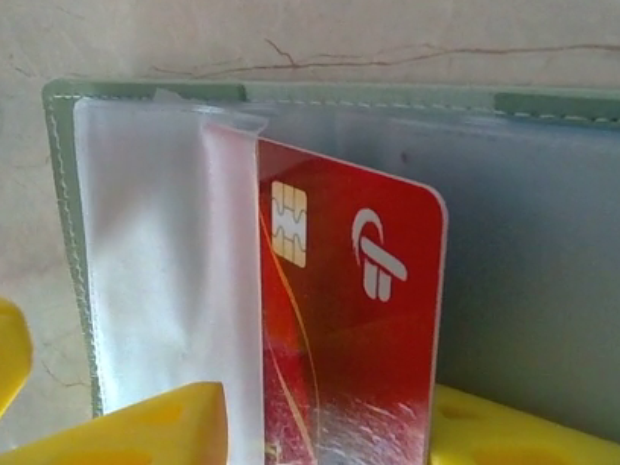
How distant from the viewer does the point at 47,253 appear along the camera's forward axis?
0.169 meters

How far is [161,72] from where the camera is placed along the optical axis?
0.121m

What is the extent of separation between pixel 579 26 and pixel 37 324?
170 millimetres

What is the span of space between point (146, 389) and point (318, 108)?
7.9 cm

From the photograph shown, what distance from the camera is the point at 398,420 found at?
0.072m

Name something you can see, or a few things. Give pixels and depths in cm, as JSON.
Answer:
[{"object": "red card", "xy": [353, 277], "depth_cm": 7.3}]

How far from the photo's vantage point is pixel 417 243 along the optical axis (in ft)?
0.209

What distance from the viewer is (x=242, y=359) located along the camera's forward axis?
0.337 feet

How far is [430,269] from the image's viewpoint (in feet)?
0.207

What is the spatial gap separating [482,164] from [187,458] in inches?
2.04

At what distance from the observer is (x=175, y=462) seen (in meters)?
0.069

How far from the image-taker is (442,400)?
84 mm

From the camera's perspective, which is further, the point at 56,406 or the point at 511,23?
the point at 56,406

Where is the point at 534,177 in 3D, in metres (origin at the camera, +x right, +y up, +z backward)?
(0.028, 0.007, -0.075)

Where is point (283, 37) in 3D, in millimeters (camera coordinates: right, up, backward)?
(-5, 33, -100)

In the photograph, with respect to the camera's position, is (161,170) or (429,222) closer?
(429,222)

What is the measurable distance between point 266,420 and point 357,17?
6.5 cm

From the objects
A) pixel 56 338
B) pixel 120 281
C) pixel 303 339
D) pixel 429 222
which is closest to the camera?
pixel 429 222
